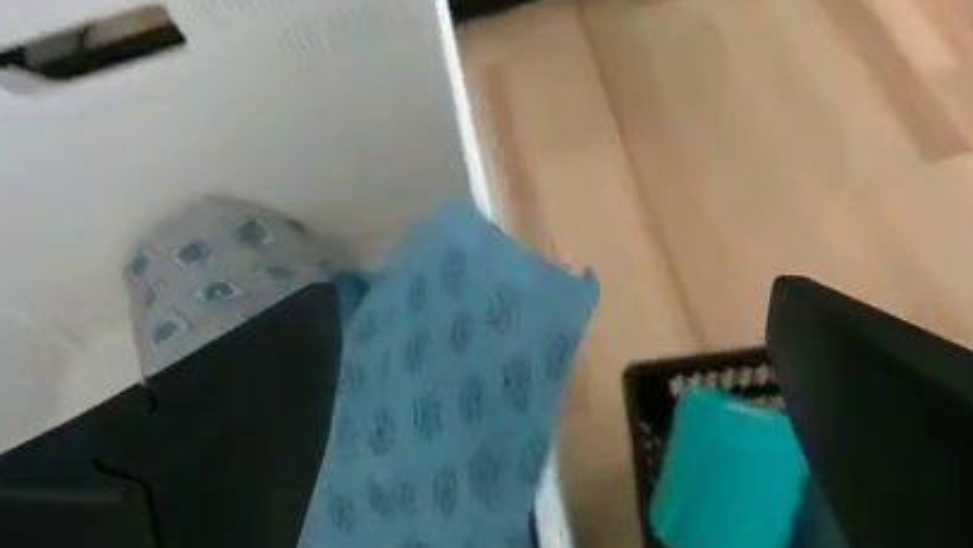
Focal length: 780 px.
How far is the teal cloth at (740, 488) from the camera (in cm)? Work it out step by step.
Physical size: about 4.6 cm
Edges: (663, 468), (799, 504)
Size in the image = sqrt((799 - 663)^2 + (504 - 468)^2) = 141 px
Distance from the camera = focal length * physical size / size in the image = 780 * 4.6 / 141 = 25.4 cm
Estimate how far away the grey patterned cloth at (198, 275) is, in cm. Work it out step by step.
Physical size: about 8.6 cm
Edges: (132, 309), (301, 225)
Size in the image = sqrt((301 - 132)^2 + (309 - 225)^2) = 189 px
Distance from the camera = focal length * physical size / size in the image = 780 * 8.6 / 189 = 35.5 cm
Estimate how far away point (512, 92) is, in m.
0.488
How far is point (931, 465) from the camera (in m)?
0.074
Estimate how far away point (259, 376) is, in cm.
7.8
